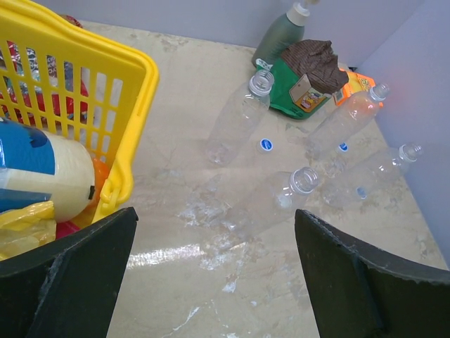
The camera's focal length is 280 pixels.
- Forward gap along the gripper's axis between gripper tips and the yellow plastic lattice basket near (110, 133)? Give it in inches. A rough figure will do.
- 7 inches
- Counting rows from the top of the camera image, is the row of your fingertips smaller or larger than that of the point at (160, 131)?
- larger
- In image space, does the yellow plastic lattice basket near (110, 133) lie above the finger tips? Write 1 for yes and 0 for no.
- 1
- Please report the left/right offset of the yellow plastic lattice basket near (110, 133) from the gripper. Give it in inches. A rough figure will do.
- left 6 inches
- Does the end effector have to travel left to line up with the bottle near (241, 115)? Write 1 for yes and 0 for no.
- 0
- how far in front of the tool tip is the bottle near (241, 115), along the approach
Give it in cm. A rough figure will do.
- 25 centimetres
